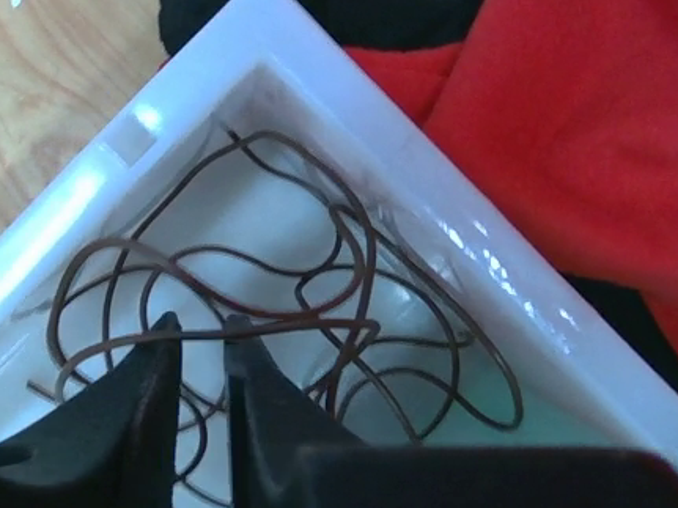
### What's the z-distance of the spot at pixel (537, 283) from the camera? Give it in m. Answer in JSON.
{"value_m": 0.121}

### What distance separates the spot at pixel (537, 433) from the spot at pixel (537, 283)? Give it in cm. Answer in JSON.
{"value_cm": 5.0}

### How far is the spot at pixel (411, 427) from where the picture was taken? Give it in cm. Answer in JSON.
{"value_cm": 19.4}

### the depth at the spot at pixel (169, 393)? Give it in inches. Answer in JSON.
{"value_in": 4.9}

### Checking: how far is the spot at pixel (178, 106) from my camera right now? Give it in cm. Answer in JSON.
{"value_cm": 10.9}

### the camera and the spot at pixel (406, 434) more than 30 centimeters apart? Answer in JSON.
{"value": false}

